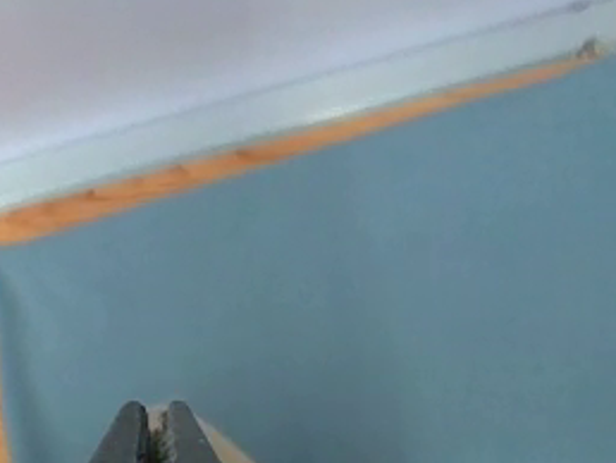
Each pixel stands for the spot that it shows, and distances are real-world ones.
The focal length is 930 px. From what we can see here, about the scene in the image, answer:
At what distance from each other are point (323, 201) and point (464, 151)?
0.172 feet

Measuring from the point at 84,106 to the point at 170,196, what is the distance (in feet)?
0.276

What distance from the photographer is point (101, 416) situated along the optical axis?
12.56 inches

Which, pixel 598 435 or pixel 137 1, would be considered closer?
pixel 598 435

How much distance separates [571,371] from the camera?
1.013ft

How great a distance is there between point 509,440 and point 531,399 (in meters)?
0.015

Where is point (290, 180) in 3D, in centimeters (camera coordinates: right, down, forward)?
(-0.8, -1.9, 34.8)

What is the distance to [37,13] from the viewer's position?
35.2 centimetres

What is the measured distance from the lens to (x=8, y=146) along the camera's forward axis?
0.417 meters

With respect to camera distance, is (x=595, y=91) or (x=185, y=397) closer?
(x=185, y=397)

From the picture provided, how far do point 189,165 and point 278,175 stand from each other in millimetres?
60

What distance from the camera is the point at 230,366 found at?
32.2cm

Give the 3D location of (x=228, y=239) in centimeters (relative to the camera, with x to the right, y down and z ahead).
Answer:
(-3.0, 0.3, 34.2)

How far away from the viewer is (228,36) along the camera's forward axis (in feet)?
1.291

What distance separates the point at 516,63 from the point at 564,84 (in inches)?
2.91

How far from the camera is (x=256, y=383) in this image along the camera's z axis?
1.044 feet

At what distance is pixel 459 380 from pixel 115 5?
0.191m

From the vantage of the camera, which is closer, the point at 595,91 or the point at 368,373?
the point at 368,373

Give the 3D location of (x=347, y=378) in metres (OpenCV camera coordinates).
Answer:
(0.013, 0.050, 0.316)

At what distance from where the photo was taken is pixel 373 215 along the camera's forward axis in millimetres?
339

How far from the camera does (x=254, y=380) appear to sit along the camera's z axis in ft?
1.046
